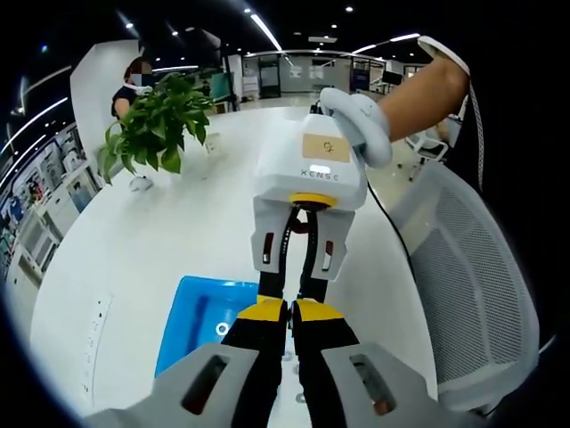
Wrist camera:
estimated depth of the container located at (192,325) - 21.2 cm.
the spot at (432,280) depth (from camera) - 25.5 cm.
the spot at (140,288) distance from viewpoint - 25.3 cm.
which farther the spot at (228,256) or the spot at (374,330) - The spot at (228,256).
depth margin the spot at (446,268) over the spot at (311,175) - 14.0 cm.
the spot at (216,327) camera distance - 21.7 cm.
